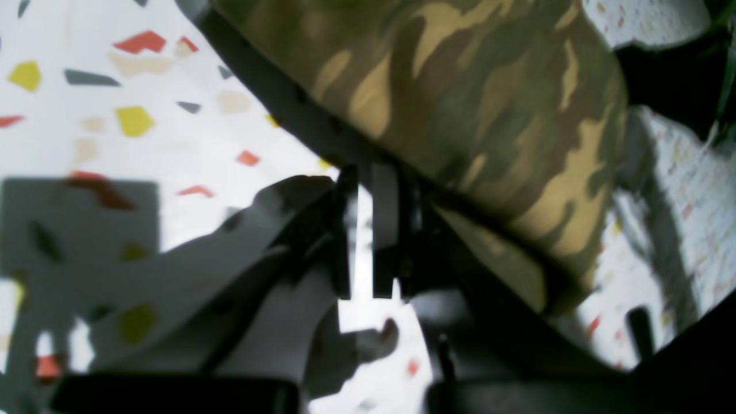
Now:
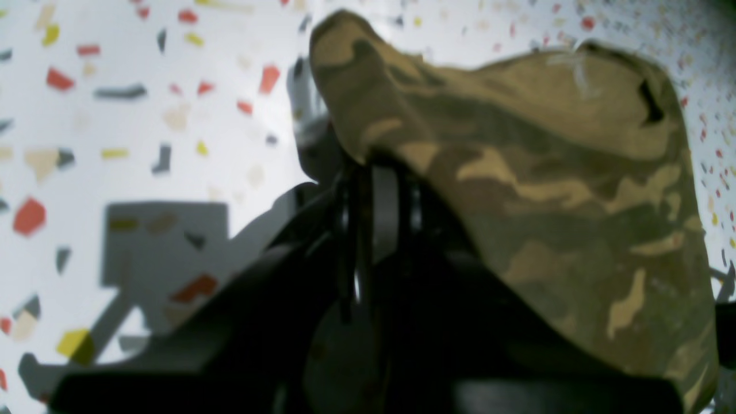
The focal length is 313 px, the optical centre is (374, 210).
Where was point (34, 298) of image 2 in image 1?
out of view
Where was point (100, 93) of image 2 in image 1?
out of view
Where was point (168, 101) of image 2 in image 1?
out of view
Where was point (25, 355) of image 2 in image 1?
out of view
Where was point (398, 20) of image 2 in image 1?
out of view
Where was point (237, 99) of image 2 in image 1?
out of view
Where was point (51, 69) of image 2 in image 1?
out of view
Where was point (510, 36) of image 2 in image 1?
out of view
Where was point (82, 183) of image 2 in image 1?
out of view
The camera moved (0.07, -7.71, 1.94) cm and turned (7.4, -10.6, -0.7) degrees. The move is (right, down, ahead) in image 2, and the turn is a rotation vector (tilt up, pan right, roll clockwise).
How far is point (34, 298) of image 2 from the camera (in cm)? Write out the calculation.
In image 1: out of view, so can't triangulate
Depth ≈ 10.4 cm
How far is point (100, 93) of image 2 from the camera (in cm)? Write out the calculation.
In image 1: out of view, so can't triangulate
Depth ≈ 13.0 cm
